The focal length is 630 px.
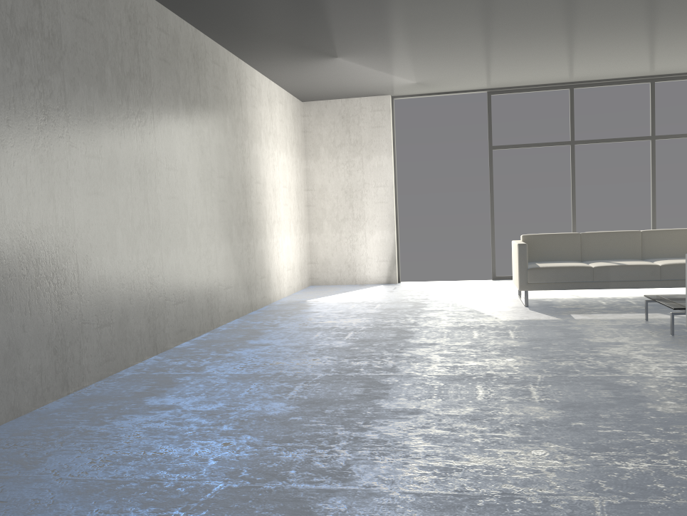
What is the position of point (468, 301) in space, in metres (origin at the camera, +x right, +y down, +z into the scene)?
(1.28, 0.44, 6.46)

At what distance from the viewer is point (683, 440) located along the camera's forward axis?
2.35 metres

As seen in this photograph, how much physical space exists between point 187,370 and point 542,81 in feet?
19.8

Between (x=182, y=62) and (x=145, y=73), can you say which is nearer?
(x=145, y=73)

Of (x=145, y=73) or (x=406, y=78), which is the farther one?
(x=406, y=78)

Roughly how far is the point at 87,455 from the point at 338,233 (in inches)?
248

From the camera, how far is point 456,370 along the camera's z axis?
3565 mm

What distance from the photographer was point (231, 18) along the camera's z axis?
4.99 meters

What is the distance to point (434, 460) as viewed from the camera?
2268 mm

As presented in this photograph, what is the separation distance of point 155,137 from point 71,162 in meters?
1.03

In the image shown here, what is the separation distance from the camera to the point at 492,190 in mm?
8335

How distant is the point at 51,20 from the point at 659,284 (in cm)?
516

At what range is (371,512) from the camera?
1.88 meters

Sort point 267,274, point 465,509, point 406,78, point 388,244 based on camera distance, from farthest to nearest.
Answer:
point 388,244
point 406,78
point 267,274
point 465,509

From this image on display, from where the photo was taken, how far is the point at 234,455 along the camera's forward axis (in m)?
2.40

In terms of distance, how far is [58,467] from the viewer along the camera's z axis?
235cm

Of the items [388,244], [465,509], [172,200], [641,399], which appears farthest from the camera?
[388,244]

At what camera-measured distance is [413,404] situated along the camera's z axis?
296 cm

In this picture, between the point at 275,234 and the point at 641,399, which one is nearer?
the point at 641,399

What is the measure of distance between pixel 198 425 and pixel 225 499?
0.82 m

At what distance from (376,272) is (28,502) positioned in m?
6.67

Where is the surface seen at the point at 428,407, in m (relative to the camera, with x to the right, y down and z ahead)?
(0.39, 0.69, 2.90)

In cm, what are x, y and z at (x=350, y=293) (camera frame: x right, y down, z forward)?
(8, 43, 753)
